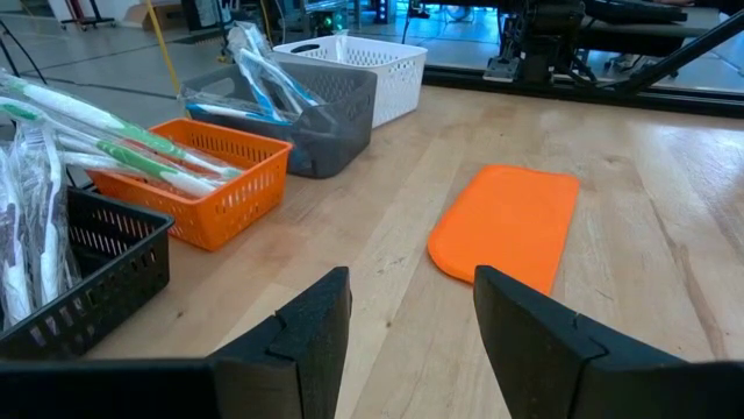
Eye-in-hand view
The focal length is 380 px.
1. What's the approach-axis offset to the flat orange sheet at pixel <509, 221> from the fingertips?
21.0 cm
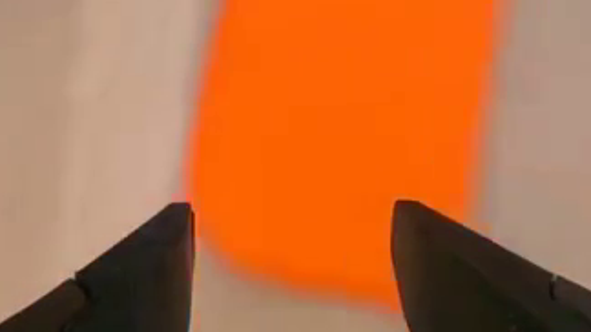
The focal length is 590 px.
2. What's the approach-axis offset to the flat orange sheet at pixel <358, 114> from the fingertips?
10.3 cm
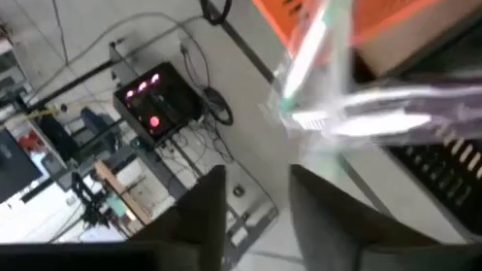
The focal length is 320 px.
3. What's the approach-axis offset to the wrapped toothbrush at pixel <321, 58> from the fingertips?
6.5 cm
